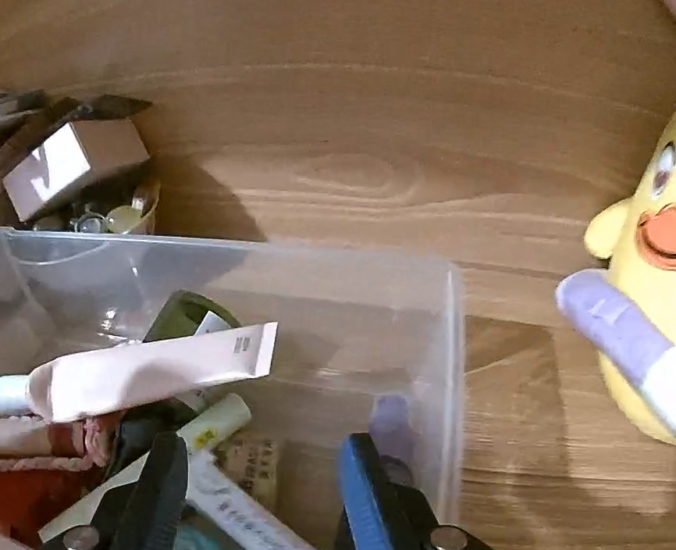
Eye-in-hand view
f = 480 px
**Question:** Which sits in front relative to the camera, the thin white tube at column 254, row 523 or the spot at column 135, row 151?
**Answer:** thin white tube at column 254, row 523

**Question:** Distance of the spot at column 495, row 165 from the lens (centimetres)?
**Answer:** 28.4

**Question:** Which is nearer to us in this shot, the pink tube at column 144, row 374 or the spot at column 485, row 158?
**Answer:** pink tube at column 144, row 374

**Question:** Is the spot at column 115, row 340 farther from the camera than the spot at column 591, row 523, or is it the other way around?
**Answer:** spot at column 115, row 340

